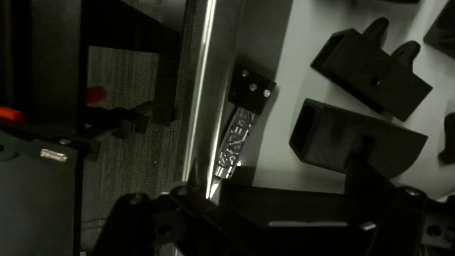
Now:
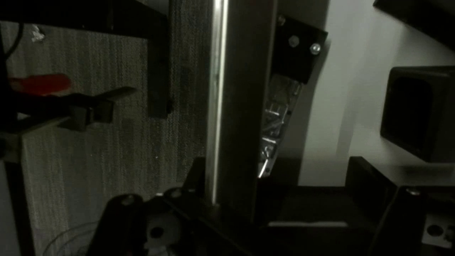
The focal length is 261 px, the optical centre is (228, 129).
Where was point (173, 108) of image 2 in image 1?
[176, 117]
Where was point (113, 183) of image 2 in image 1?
[111, 183]
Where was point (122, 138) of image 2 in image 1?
[124, 141]
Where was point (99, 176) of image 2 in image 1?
[98, 175]
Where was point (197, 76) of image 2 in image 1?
hidden
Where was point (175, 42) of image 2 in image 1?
[184, 57]
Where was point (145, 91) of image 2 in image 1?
[151, 99]
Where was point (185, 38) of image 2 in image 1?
[194, 54]
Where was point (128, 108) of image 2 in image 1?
hidden
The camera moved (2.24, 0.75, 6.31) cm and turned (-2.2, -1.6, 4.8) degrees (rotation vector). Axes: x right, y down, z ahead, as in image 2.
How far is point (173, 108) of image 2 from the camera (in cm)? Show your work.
Same point in image 1: (176, 117)
Lens distortion: small
With the camera's turn undone = (176, 117) rotated by (2.2, 1.6, -4.8) degrees = (182, 111)
Disparity in x = 182 - 173 = 9 px, too small to triangulate
Estimated depth ~ 97.6 cm
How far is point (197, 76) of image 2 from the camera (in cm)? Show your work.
Same point in image 1: hidden, so can't triangulate
Estimated depth ~ 93.5 cm
